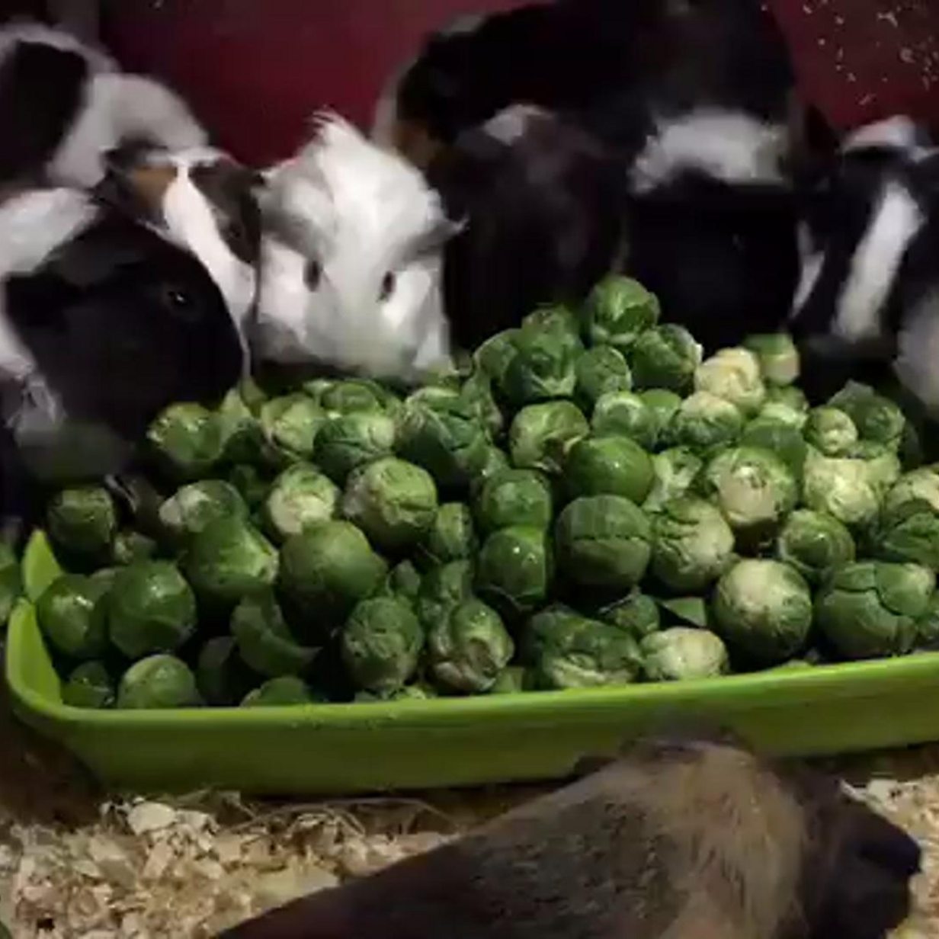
In this image, which is closer: point <420, 86> or point <596, 602>?
point <596, 602>
Distance between the brussels sprout at <873, 607> and the guinea pig at <350, 259> please
9.1 inches
So is the guinea pig at <350, 259> further from the camera than 20 inches, would you say?
yes
Less than 27 inches between the lens and the brussels sprout at <873, 607>?
no
From the viewpoint of this shot, is point <472, 289> under 20 inches away?
no
Estimate the distance from the camera to point <157, 347>.
39.3 inches
